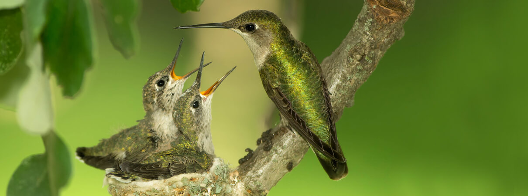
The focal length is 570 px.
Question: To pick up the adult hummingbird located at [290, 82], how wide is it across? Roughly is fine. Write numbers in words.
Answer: Two centimetres

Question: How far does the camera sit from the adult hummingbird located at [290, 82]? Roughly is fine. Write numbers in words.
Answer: Nineteen centimetres

